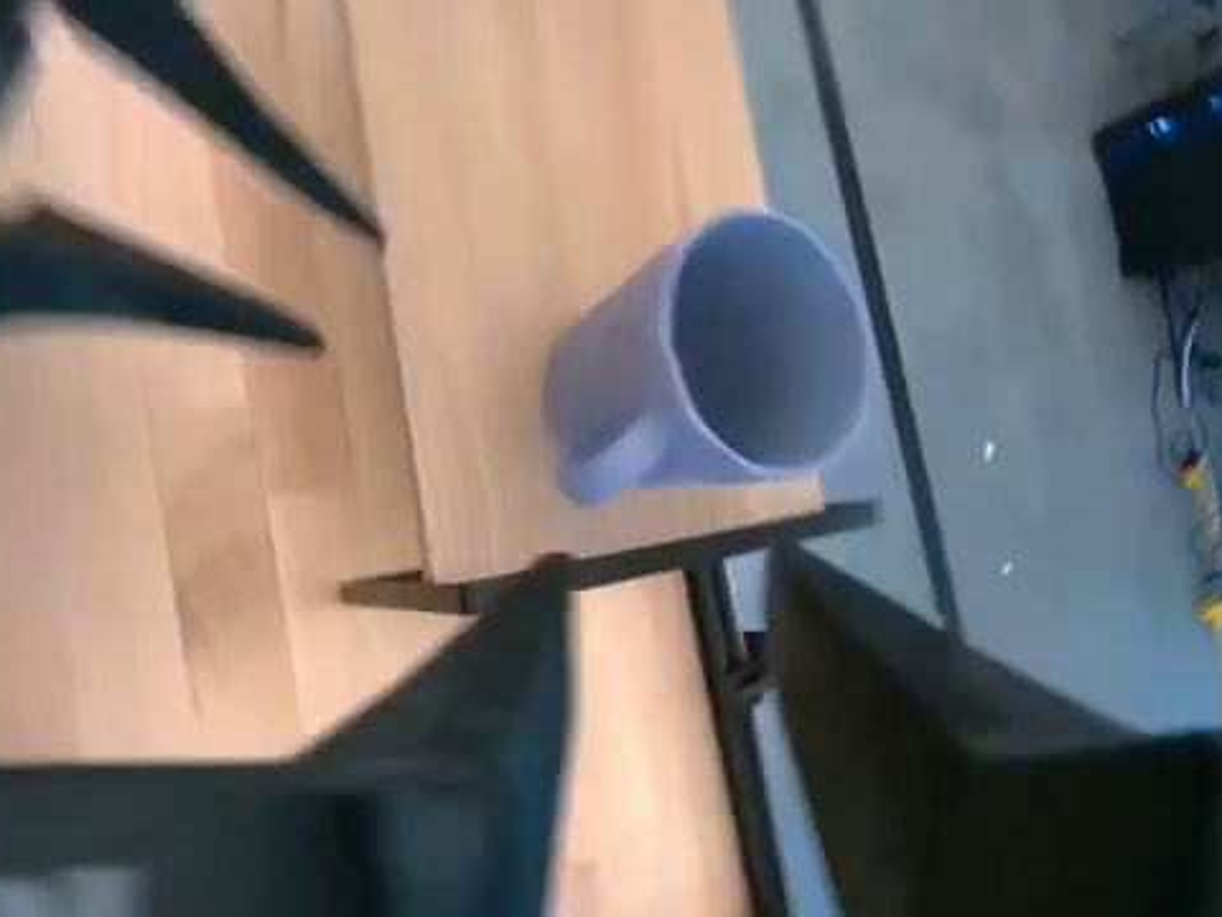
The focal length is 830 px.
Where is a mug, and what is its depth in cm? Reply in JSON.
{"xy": [709, 370], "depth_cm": 33.2}
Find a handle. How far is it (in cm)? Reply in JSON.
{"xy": [607, 472], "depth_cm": 27.8}
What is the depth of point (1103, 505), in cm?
233.4
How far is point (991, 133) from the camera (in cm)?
234.9
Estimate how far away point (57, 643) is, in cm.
36.6
